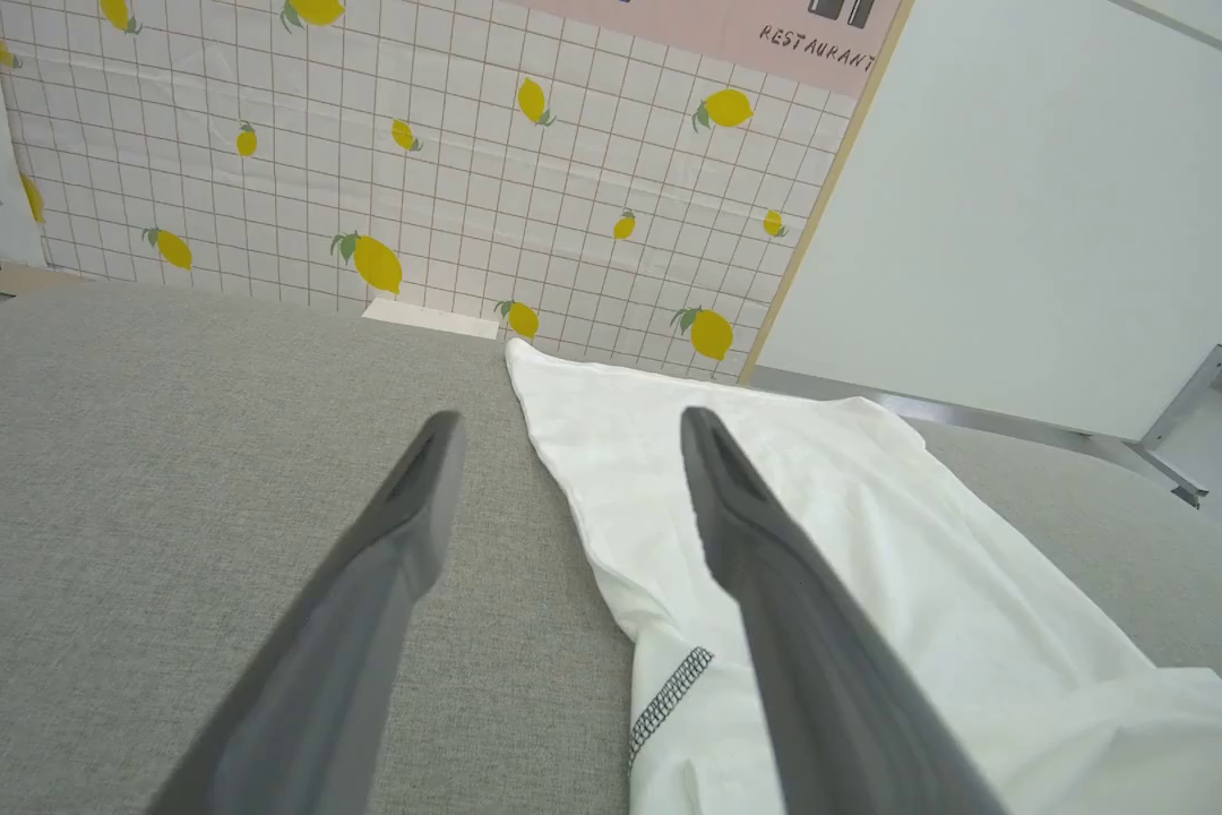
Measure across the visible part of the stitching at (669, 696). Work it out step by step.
Real span ≈ 4.8 cm
Opposite edges: (630, 750), (703, 649)
Apparent span = √((703 − 630)² + (750 − 649)²) = 125 px
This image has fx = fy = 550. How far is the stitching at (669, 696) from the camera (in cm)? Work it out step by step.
Depth = focal length × real span / apparent span = 550 × 4.8 / 125 = 21.1 cm
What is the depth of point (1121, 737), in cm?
24.7
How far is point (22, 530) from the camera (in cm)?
22.6
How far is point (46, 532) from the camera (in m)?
0.228
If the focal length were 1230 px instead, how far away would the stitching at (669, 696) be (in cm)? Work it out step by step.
Depth = focal length × real span / apparent span = 1230 × 4.8 / 125 = 47.2 cm
